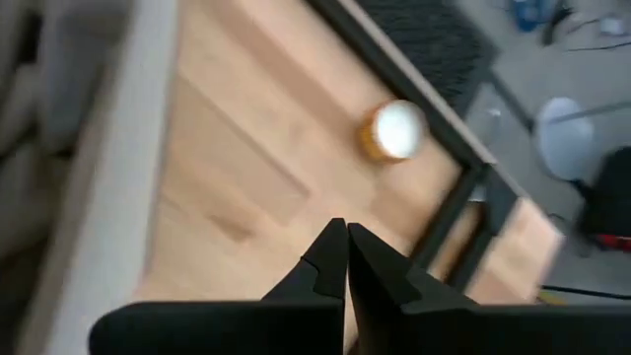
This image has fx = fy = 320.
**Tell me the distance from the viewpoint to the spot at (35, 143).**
About 9.1 inches.

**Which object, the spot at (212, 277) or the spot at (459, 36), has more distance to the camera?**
The spot at (459, 36).

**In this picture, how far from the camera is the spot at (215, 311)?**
About 1.4 inches.

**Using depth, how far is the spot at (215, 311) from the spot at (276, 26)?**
About 12.3 inches.

